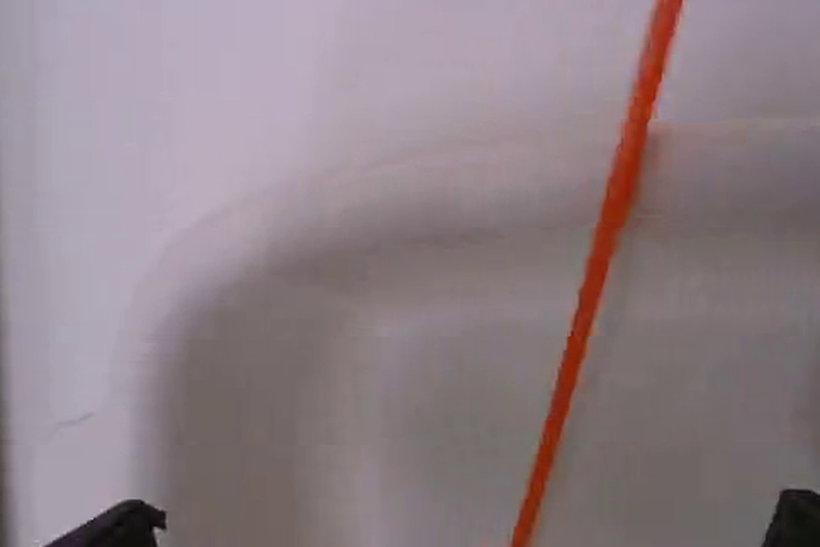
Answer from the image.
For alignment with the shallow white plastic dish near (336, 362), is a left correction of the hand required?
Yes.
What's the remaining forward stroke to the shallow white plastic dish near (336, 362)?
5.6 cm.
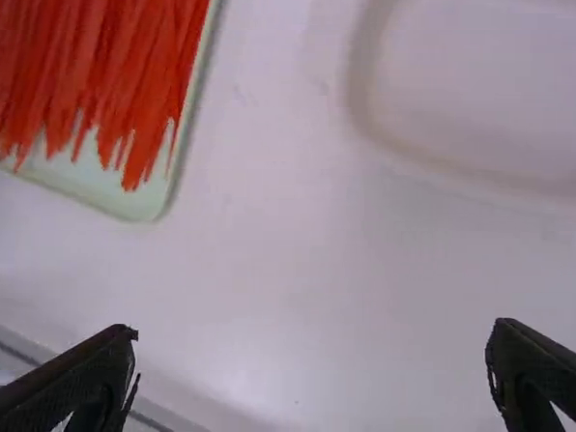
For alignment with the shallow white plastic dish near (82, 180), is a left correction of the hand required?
Yes.
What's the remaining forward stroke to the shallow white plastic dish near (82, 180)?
23.2 cm.
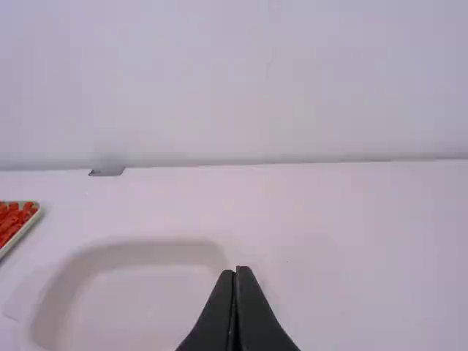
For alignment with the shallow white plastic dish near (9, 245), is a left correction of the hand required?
Yes.
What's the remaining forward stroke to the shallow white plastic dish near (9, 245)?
22.6 cm.
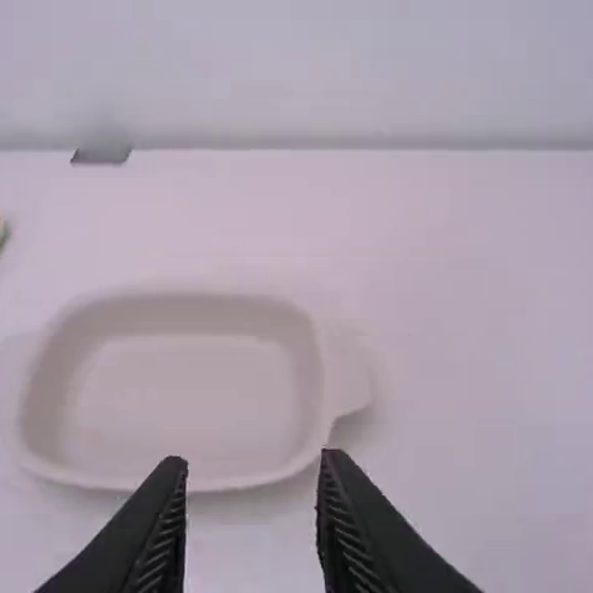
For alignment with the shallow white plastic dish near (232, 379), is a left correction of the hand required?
Yes.
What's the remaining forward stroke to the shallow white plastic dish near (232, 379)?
20.9 cm.
